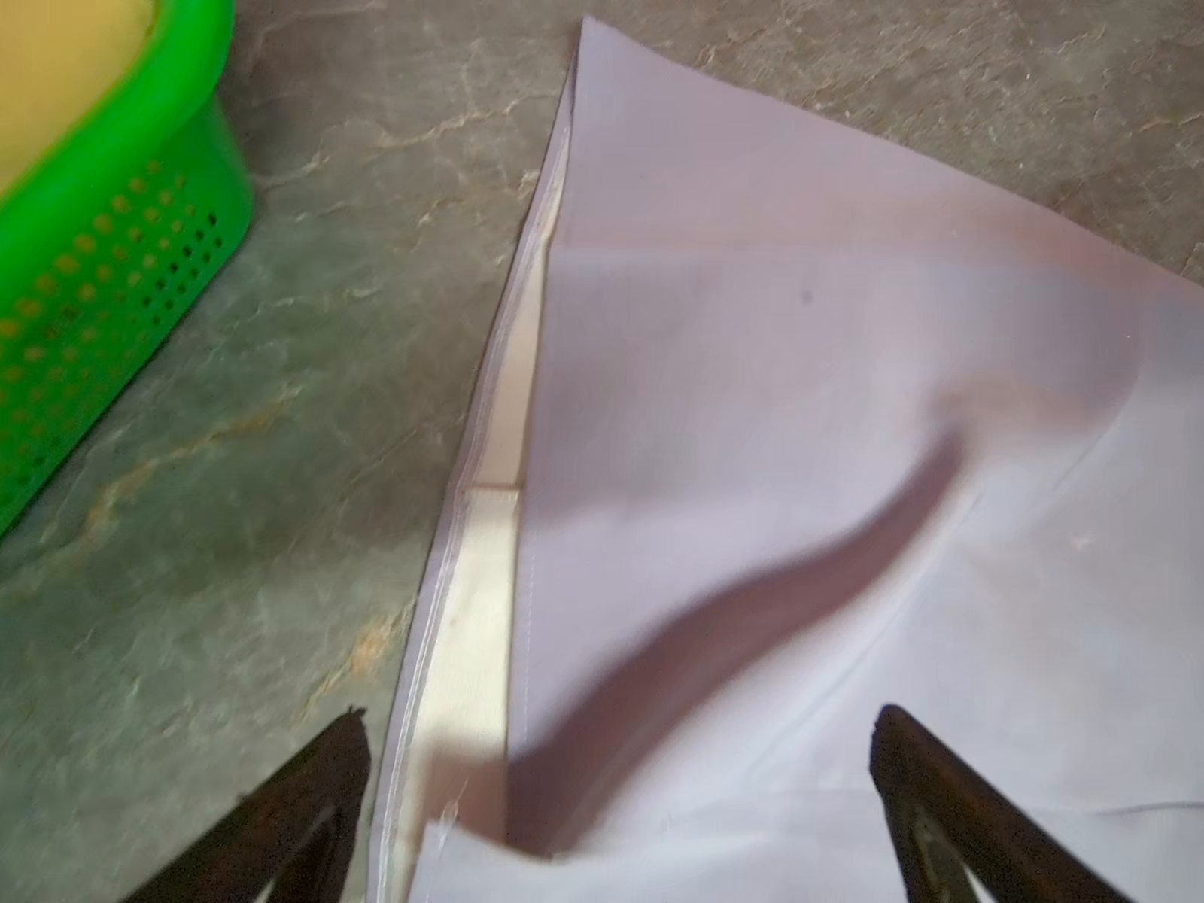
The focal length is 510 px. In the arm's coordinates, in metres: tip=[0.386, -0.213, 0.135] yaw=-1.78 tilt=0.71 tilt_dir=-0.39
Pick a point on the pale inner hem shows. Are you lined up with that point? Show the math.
Pale inner hem shows: at (483, 596)
Going straight down, the gripper lands at: (575, 646)
Gap right in the image ~ -0.039 m
Gap up in the image ~ 0.019 m
Image right, in the arm's axes = (cos(yaw), sin(yaw)) = (cos(-1.78), sin(-1.78)) = (-0.208, -0.978)
Image up, in the arm's axes = (-sin(yaw), cos(yaw)) = (0.978, -0.208)
Move = gap right * image right + gap up * image up = -0.039 * (-0.208, -0.978) + 0.019 * (0.978, -0.208) = (0.027, 0.034) m
New position = tip + move = (0.386, -0.213) + (0.027, 0.034) = (0.413, -0.179) m
Length of the move = sqrt(0.027**2 + 0.034**2) = 0.043 m
Lined up (within 0.02 m)? 0.043 >= 0.02, so no
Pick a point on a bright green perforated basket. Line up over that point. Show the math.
Bright green perforated basket: at (98, 258)
Going straight down, the gripper lands at: (575, 646)
Gap right in the image ~ -0.151 m
Gap up in the image ~ 0.116 m
Image right, in the arm's axes = (cos(yaw), sin(yaw)) = (cos(-1.78), sin(-1.78)) = (-0.208, -0.978)
Image up, in the arm's axes = (-sin(yaw), cos(yaw)) = (0.978, -0.208)
Move = gap right * image right + gap up * image up = -0.151 * (-0.208, -0.978) + 0.116 * (0.978, -0.208) = (0.145, 0.124) m
New position = tip + move = (0.386, -0.213) + (0.145, 0.124) = (0.531, -0.089) m
Length of the move = sqrt(0.145**2 + 0.124**2) = 0.191 m
Lined up already (within 0.02 m)? 0.191 >= 0.02, so no
